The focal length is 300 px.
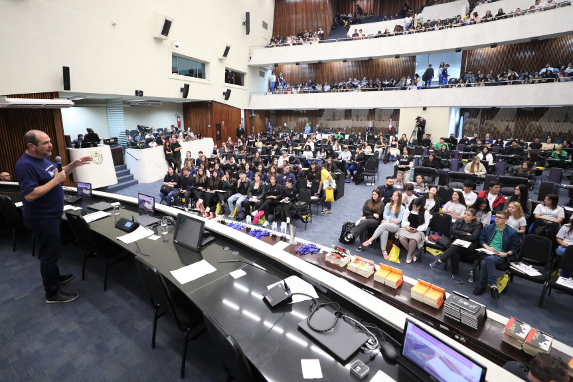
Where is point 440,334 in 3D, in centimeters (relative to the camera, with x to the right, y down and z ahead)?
(90, 84, 173)

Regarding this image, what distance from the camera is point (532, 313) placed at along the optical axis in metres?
3.75

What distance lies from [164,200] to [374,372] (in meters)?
7.06

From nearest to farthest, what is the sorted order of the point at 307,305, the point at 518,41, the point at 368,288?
the point at 307,305
the point at 368,288
the point at 518,41

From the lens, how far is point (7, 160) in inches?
310

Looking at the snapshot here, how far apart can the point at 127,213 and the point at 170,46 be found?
37.5ft

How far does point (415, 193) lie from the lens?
6.83 metres

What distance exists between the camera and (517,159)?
10.5 meters

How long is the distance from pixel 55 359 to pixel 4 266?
236 cm

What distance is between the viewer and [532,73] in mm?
13938

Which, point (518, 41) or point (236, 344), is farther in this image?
point (518, 41)

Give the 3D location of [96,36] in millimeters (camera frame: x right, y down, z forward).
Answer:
(-6344, -5146, 9867)

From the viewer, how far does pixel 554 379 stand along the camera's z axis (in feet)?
5.24

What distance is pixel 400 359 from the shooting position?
1.75 m

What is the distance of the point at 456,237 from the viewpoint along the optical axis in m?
4.98

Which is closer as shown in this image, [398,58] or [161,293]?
[161,293]

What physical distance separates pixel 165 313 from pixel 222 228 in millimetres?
1028

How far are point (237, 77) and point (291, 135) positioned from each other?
16.7 feet

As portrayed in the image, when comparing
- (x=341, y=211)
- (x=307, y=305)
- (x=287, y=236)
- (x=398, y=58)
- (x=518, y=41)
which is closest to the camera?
(x=307, y=305)

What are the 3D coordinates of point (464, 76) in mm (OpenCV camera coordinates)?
(9385, -6058, 15578)

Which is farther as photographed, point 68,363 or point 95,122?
point 95,122

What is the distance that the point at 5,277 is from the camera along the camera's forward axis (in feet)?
12.4

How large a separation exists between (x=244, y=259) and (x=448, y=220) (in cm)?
392
